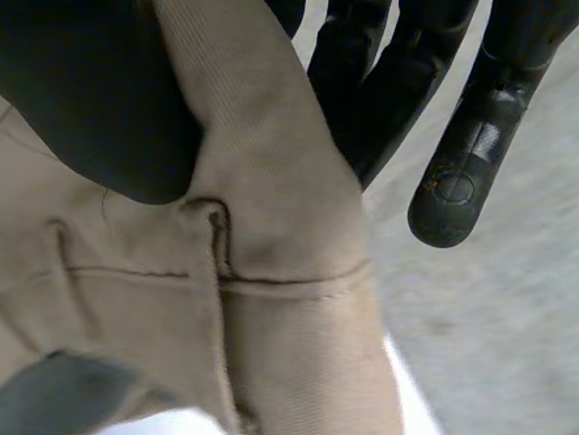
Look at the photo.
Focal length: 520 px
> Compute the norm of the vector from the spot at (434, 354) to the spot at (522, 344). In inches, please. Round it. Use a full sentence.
The direct distance between the spot at (434, 354) and the spot at (522, 344) works out to 4 inches.
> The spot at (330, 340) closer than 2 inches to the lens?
No.
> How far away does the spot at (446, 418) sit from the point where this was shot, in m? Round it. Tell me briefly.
The depth of the spot at (446, 418) is 0.66 meters.
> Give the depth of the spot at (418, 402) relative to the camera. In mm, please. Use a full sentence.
Seen from the camera, the spot at (418, 402) lies at a depth of 665 millimeters.
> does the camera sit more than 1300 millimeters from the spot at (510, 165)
No.
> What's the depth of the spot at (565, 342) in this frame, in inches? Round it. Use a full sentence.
From the lens, the spot at (565, 342) is about 23 inches away.
